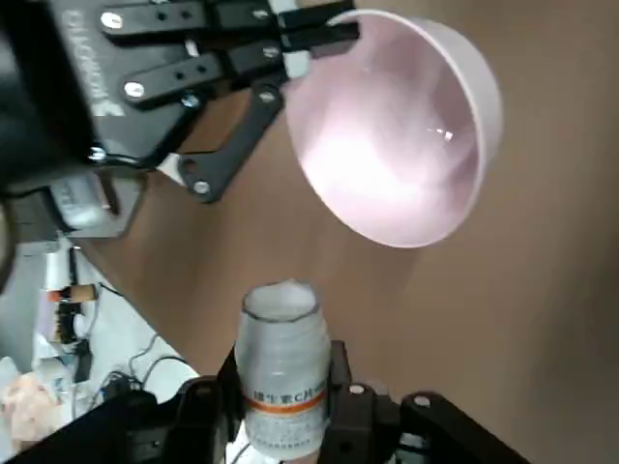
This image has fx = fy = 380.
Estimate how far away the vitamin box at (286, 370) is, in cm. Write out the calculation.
Real size ~ 3.0 cm
Edge pixels: (237, 370), (328, 370)
Apparent size = 328 - 237 = 91 px
Depth = focal length * real size / apparent size = 380 * 3.0 / 91 = 12.5 cm
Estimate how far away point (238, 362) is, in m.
0.123
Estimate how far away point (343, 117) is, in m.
0.217
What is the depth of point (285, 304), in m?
0.126
